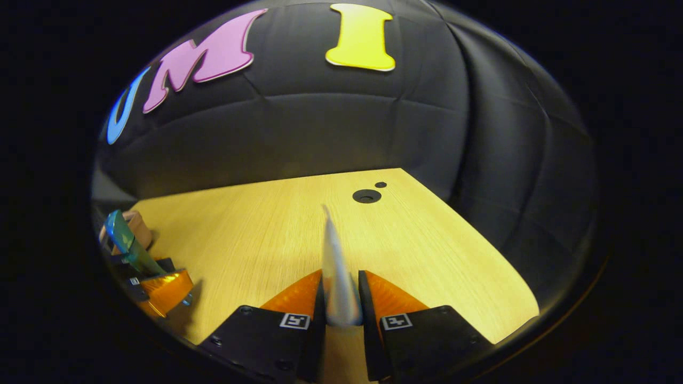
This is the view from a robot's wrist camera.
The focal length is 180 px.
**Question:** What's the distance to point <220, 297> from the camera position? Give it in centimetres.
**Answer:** 13.4 centimetres

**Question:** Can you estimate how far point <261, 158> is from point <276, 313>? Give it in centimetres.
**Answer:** 40.0 centimetres

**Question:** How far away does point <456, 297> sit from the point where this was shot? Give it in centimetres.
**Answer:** 12.7 centimetres

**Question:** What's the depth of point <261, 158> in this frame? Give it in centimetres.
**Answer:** 38.3 centimetres

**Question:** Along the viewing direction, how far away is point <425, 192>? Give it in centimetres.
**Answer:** 34.8 centimetres

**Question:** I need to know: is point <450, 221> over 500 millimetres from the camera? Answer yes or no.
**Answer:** No

